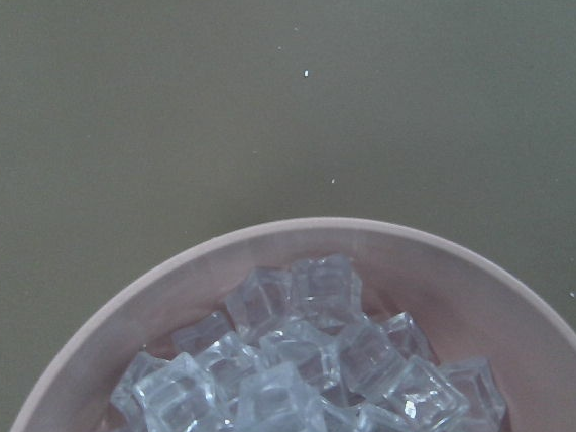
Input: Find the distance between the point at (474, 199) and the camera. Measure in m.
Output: around 0.255 meters
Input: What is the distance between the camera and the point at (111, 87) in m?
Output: around 0.244 meters
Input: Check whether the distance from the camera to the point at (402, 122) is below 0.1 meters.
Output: no
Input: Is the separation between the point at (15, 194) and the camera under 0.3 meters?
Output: yes
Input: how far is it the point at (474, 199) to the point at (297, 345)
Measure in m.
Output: around 0.138 meters
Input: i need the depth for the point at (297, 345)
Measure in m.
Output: around 0.176 meters
